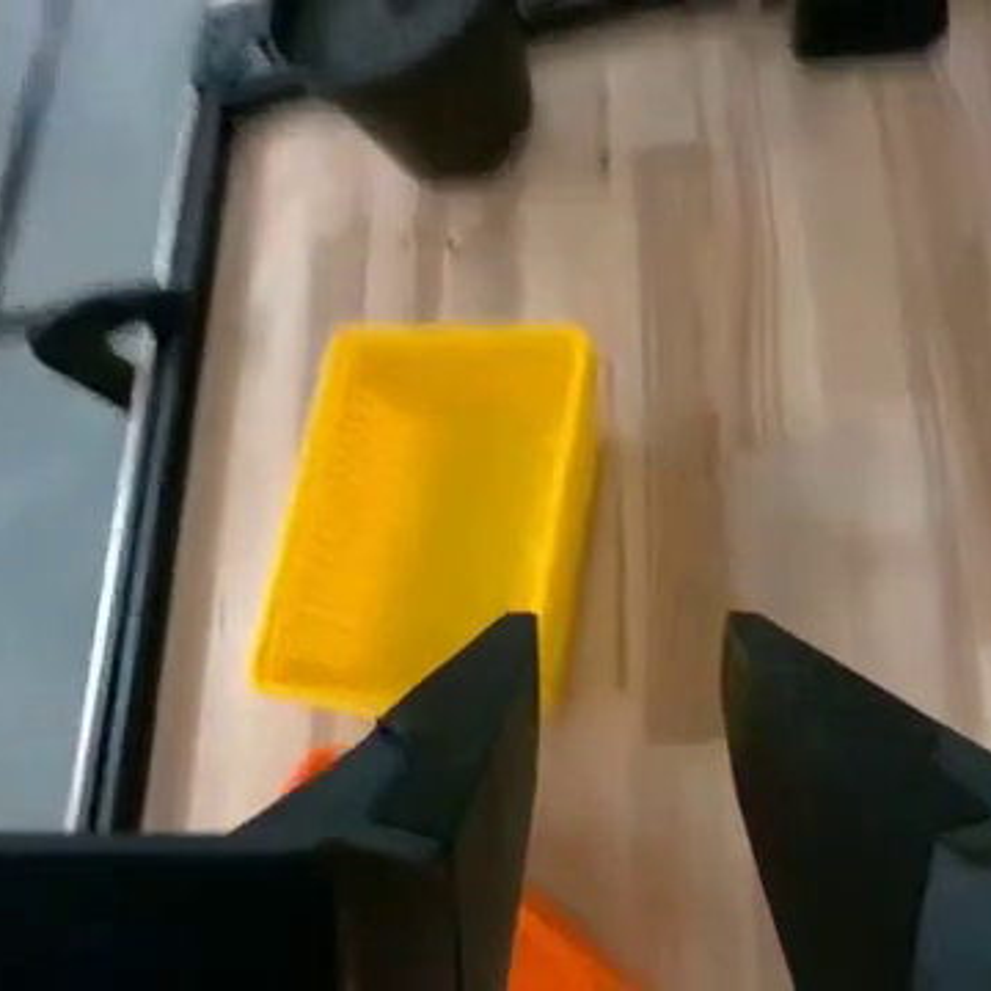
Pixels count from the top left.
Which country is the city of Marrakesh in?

Marrakesh is in Morocco.

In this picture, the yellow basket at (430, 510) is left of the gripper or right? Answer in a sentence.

The answer is left.

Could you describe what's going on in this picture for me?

Two dark gripper fingers reach over a wooden surface with an empty yellow plastic bin on it. A dark, tapered container stands near the top, and bits of something bright orange show near the bottom. A black edge runs down the left side, with a grey area beyond it.

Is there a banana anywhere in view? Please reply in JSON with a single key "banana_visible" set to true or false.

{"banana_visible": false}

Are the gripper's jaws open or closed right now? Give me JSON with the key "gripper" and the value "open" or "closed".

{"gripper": "open"}

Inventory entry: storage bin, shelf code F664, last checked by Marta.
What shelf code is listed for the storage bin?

Shelf code F664

